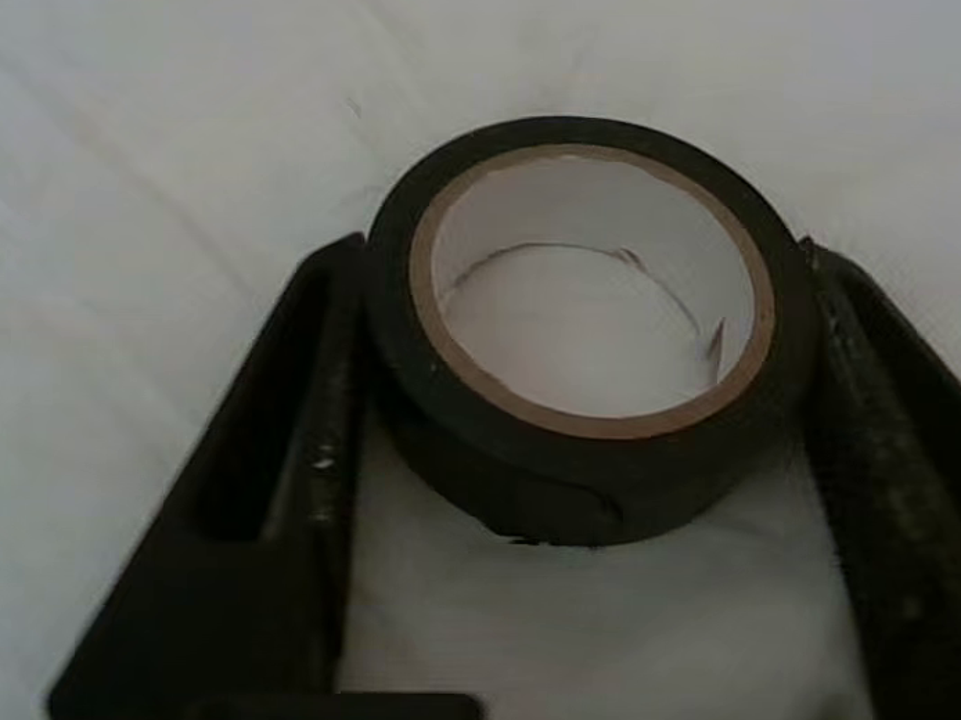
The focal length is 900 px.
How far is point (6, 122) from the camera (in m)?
0.141
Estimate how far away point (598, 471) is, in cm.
9.0
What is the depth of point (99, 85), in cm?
14.5
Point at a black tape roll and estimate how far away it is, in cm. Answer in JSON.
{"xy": [564, 477], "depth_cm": 9.0}
